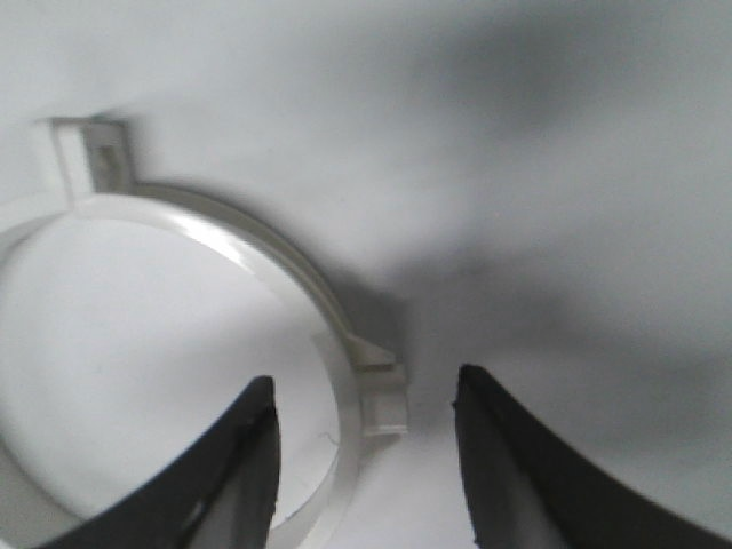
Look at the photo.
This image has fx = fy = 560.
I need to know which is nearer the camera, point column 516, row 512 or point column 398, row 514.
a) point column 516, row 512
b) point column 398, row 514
a
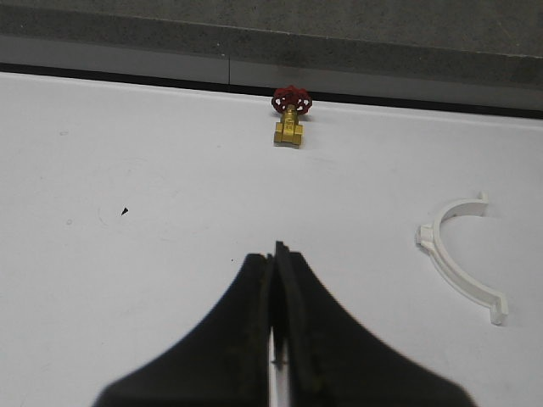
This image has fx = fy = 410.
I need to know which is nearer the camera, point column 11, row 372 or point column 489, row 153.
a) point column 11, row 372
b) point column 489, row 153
a
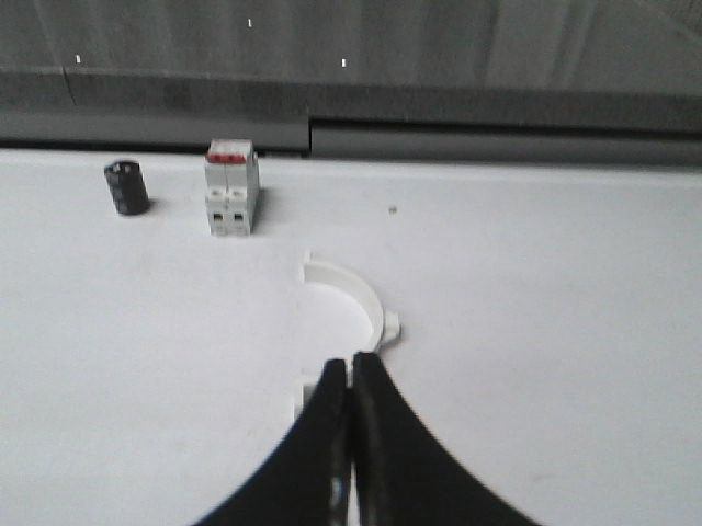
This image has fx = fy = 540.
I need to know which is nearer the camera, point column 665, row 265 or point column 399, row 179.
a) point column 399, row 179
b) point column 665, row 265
b
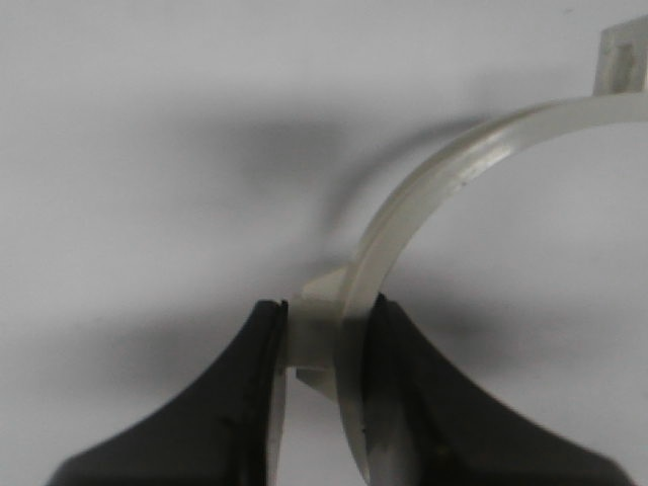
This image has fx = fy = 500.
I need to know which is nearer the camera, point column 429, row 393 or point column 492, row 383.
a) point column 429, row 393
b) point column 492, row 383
a
